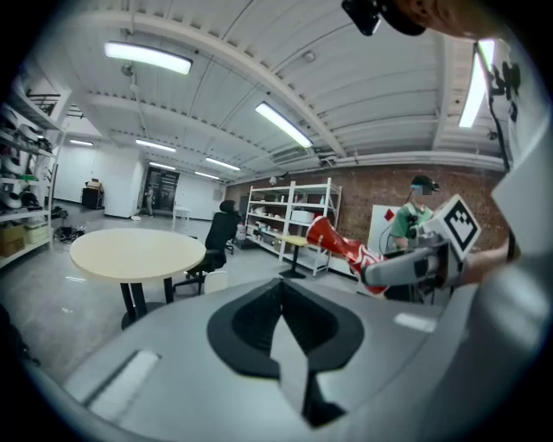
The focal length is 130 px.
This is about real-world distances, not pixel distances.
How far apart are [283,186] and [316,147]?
160.0cm

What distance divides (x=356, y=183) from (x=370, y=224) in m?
0.888

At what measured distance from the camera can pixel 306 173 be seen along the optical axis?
3.399 metres

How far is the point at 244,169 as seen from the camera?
194.41 inches

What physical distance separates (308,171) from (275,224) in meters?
1.842

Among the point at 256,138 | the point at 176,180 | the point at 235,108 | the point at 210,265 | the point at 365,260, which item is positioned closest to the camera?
the point at 365,260

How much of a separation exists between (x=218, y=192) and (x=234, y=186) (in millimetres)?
818

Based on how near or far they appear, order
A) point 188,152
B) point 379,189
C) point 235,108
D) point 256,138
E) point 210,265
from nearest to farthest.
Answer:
point 210,265, point 235,108, point 379,189, point 256,138, point 188,152

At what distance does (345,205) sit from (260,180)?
3.328 metres

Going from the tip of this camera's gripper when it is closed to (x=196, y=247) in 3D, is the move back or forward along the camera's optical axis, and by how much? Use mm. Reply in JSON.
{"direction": "forward", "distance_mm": 759}

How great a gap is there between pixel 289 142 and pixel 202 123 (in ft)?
6.310

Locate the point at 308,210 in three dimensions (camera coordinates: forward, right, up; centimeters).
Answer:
(320.6, 79.1, 15.5)

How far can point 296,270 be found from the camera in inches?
95.12

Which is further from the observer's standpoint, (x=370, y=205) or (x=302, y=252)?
(x=302, y=252)

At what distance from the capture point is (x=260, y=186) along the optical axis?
485.3 centimetres

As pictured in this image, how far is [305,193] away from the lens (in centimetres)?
331.8

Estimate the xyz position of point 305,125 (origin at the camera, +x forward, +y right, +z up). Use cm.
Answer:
(204.0, 50.5, 164.5)

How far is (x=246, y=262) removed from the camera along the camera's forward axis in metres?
2.478

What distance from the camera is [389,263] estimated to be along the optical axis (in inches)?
4.15

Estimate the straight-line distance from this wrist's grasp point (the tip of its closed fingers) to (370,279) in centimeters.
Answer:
9.3

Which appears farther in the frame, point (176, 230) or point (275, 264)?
point (176, 230)

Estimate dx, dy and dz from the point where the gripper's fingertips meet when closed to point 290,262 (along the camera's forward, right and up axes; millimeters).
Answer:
(2769, 297, -1002)

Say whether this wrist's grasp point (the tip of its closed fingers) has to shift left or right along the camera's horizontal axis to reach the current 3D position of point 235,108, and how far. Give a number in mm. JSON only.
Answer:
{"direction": "left", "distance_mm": 720}

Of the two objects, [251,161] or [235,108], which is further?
[251,161]

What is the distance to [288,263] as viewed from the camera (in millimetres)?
2765

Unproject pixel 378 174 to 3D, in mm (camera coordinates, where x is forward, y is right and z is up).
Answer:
(2109, 1993, 819)

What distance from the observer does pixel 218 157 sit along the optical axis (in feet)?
13.344
